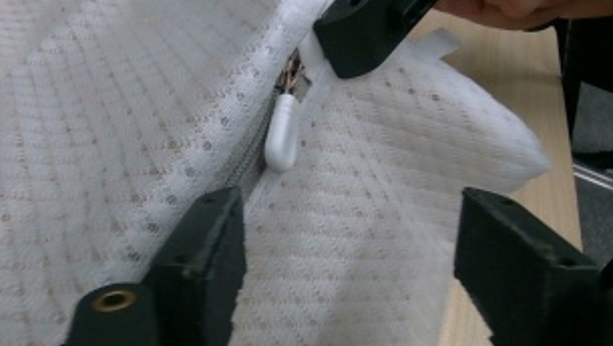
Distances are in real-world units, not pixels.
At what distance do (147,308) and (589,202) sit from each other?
1.335 m

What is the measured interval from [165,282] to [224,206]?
0.023 m

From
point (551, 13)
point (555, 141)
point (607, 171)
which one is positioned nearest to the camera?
point (551, 13)

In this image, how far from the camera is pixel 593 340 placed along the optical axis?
0.211 ft

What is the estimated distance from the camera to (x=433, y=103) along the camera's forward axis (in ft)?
0.453

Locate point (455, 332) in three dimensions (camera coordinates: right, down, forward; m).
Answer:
(0.052, 0.056, 0.150)

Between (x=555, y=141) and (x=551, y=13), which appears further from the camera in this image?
(x=555, y=141)

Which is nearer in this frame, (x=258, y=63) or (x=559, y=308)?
(x=559, y=308)

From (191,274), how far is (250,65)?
0.202 feet

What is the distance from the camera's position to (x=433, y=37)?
0.511 ft

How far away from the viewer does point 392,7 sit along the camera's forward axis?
0.119m

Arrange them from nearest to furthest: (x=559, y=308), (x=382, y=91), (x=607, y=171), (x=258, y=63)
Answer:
(x=559, y=308) < (x=258, y=63) < (x=382, y=91) < (x=607, y=171)

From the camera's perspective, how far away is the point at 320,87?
0.127 metres

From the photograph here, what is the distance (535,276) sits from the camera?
70mm

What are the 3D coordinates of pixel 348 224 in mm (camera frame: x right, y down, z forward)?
(13, 16, 137)

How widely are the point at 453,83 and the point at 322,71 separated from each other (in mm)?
46

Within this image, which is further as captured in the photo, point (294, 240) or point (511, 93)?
point (511, 93)

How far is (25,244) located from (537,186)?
208 mm

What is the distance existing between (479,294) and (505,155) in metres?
0.073

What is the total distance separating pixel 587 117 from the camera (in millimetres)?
1385

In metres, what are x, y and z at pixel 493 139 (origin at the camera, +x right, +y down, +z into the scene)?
(0.061, -0.011, 0.142)

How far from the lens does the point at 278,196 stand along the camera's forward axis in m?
0.125

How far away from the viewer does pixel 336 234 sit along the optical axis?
0.135m
